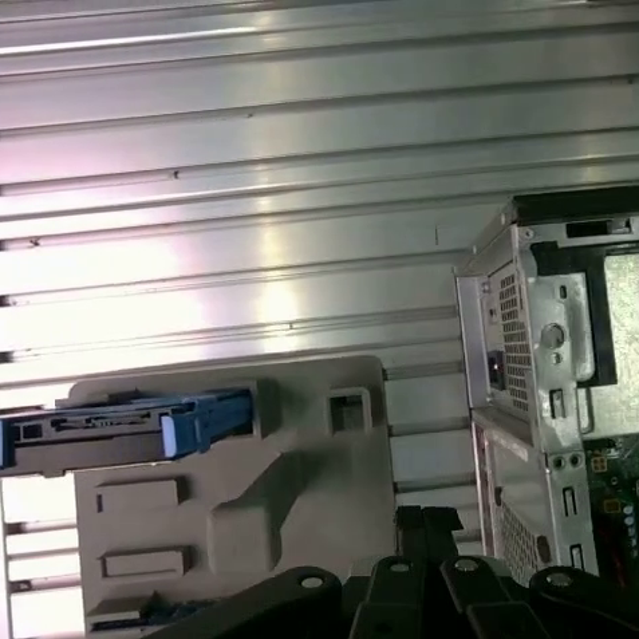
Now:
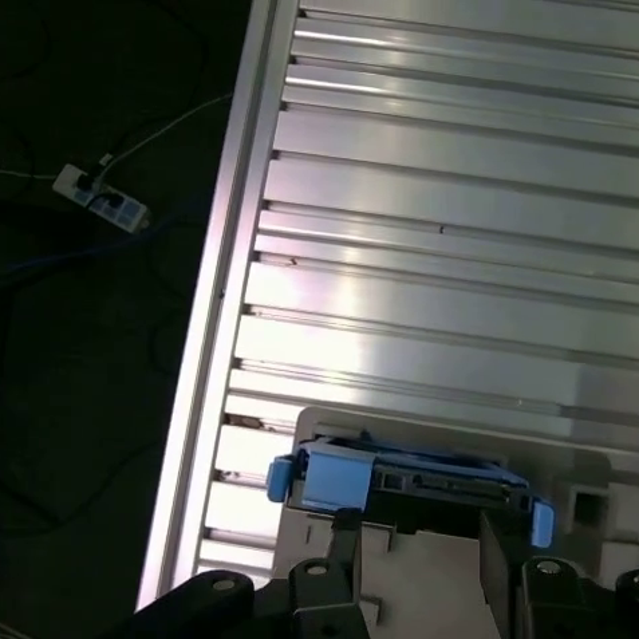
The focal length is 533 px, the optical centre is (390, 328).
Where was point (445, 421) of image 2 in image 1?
[218, 362]
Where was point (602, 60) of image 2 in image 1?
out of view
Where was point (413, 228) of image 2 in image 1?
[147, 180]
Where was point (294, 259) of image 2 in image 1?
[33, 240]
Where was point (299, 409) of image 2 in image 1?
[70, 386]
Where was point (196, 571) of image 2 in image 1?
[11, 566]
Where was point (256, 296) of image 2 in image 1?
[2, 287]
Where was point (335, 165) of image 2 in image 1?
[52, 134]
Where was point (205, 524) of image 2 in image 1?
[9, 520]
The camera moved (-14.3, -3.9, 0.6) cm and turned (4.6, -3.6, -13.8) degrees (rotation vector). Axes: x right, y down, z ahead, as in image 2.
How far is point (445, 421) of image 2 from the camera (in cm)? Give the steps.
Same point in image 1: (218, 362)
Lens distortion: small
With the camera's turn undone = (218, 362) rotated by (-4.6, 3.6, 13.8) degrees = (245, 366)
Parallax in x = 245 - 445 = -200 px
Pixels from centre = 245 - 390 = -145 px
Depth = (focal length * move right - pixels from centre * move ahead) / parallax = (533 * (-14.3) - (-145) * 0.6) / (-200) = (-7621.9 - (-87)) / (-200) = -7534.9 / (-200) = 37.7 cm
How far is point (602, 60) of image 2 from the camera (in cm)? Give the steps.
Same point in image 1: out of view, so can't triangulate
Estimated depth ≈ 40.8 cm
